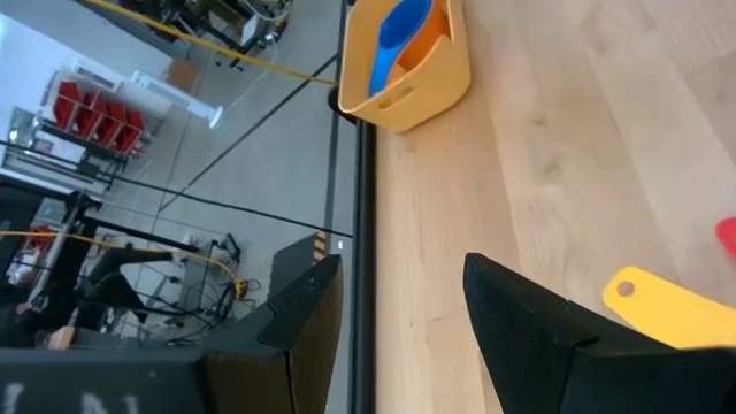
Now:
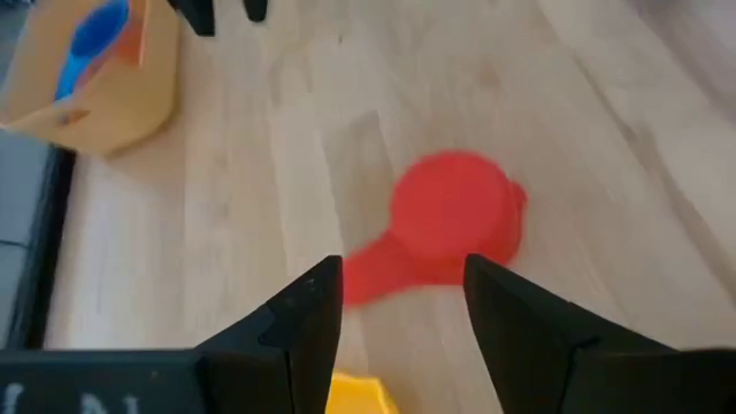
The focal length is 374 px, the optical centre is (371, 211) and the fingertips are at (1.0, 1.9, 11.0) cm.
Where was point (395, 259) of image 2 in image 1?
out of view
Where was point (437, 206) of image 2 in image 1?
out of view
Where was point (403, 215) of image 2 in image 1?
out of view
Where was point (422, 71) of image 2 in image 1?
out of view
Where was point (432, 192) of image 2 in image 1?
out of view
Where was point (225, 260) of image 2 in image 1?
[565, 215]
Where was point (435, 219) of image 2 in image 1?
out of view
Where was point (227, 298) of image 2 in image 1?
[573, 250]
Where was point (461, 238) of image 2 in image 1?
out of view
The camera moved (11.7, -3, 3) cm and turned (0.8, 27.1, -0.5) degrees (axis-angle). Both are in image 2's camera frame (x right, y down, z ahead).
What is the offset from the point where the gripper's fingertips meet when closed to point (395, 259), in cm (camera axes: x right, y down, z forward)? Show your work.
In image 1: out of view, so can't triangulate
Depth by eye: about 24.0 cm
Right of the camera = (x - centre x) * depth / focal length = (395 - 371) * 24.0 / 374 = 1.5 cm
Down from the camera = (y - centre y) * depth / focal length = (259 - 211) * 24.0 / 374 = 3.1 cm
From the fingertips = (right, down, depth) - fingertips = (1.5, 3.1, 24.0) - (1.0, 1.9, 11.0) = (0.5, 1.2, 13.0) cm
Between the fingers? no
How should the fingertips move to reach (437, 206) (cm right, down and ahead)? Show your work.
In image 1: out of view, so can't triangulate
Depth by eye: about 19.7 cm
Right of the camera = (x - centre x) * depth / focal length = (437 - 371) * 19.7 / 374 = 3.5 cm
Down from the camera = (y - centre y) * depth / focal length = (206 - 211) * 19.7 / 374 = -0.3 cm
From the fingertips = (right, down, depth) - fingertips = (3.5, -0.3, 19.7) - (1.0, 1.9, 11.0) = (2.5, -2.2, 8.7) cm
Between the fingers? no
